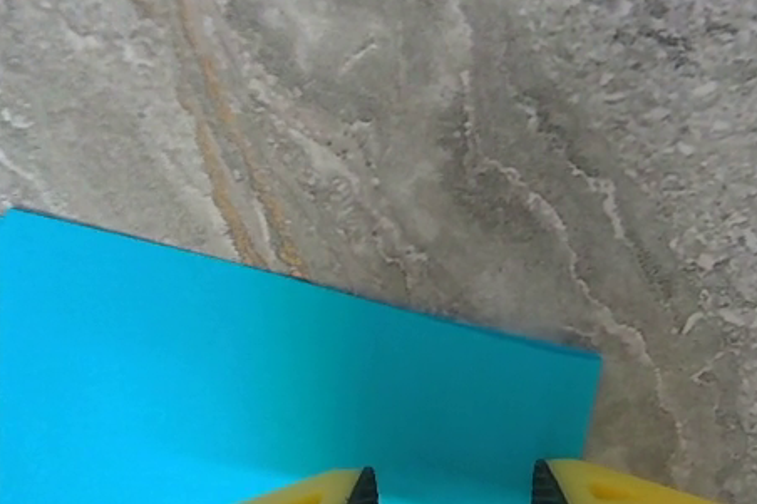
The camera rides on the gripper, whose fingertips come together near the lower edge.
The forward distance from the fingertips along the approach axis to the blue paper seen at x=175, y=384 is 1.4 cm.
The sideways correction needed to align the end effector with the blue paper is 4.4 cm left.
